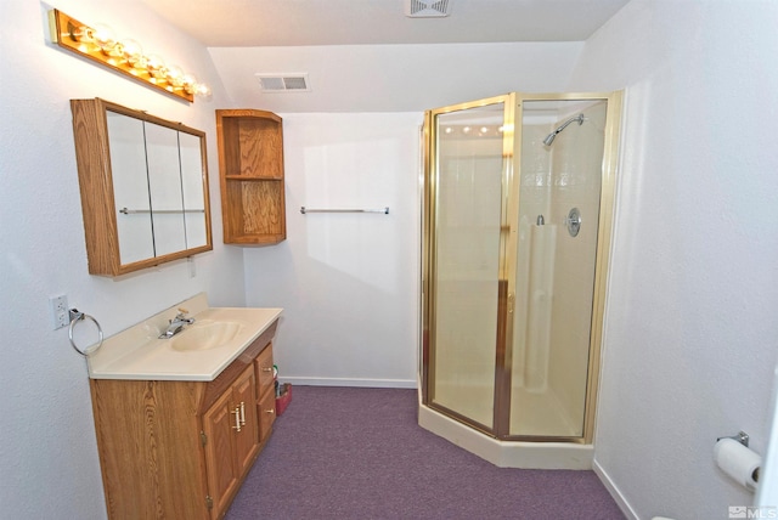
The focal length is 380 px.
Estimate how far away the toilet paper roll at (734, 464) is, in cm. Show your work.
Opposite edges: (714, 444), (758, 478)
Physical size: about 16.7 cm
Apparent size = sqrt((758 - 714)^2 + (478 - 444)^2) = 56 px
Depth = focal length * physical size / apparent size = 380 * 16.7 / 56 = 113.3 cm
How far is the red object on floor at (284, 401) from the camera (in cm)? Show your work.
Opposite edges: (286, 382), (280, 415)
Physical size: about 24.7 cm
Apparent size = sqrt((286 - 280)^2 + (415 - 382)^2) = 34 px
Depth = focal length * physical size / apparent size = 380 * 24.7 / 34 = 276.1 cm
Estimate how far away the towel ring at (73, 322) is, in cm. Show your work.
Opposite edges: (85, 313), (85, 357)
Physical size: about 17.3 cm
Apparent size = 357 - 313 = 44 px
Depth = focal length * physical size / apparent size = 380 * 17.3 / 44 = 149.4 cm
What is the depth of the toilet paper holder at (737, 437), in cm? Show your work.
Opposite edges: (716, 438), (749, 444)
Physical size: about 10.5 cm
Apparent size = sqrt((749 - 716)^2 + (444 - 438)^2) = 34 px
Depth = focal length * physical size / apparent size = 380 * 10.5 / 34 = 117.4 cm
